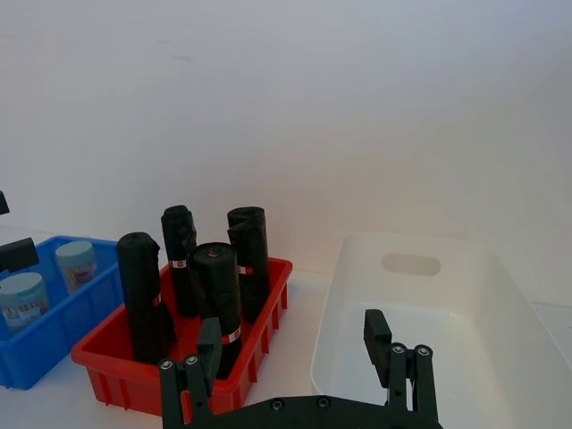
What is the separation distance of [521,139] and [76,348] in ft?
1.908

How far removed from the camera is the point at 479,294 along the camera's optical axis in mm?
454

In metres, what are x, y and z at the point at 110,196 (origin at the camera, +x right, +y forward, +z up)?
(-0.340, 0.683, 0.036)

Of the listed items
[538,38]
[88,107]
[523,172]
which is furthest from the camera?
[88,107]

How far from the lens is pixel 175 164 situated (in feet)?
2.022

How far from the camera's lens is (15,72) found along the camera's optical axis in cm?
63.5

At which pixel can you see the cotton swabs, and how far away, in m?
[22,301], 0.433 m

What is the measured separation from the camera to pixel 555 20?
1.333 ft

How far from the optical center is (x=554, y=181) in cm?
46.6

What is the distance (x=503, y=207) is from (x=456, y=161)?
9.6 centimetres

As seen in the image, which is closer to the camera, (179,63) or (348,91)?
(348,91)

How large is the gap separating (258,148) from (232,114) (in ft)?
0.219

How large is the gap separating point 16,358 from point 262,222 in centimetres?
30.1

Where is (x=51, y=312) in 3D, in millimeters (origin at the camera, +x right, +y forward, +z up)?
(-273, 408, -114)

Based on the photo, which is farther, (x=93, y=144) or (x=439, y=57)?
(x=93, y=144)

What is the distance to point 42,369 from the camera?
1.324 feet

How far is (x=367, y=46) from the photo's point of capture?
469 millimetres

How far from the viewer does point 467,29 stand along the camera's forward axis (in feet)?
1.418
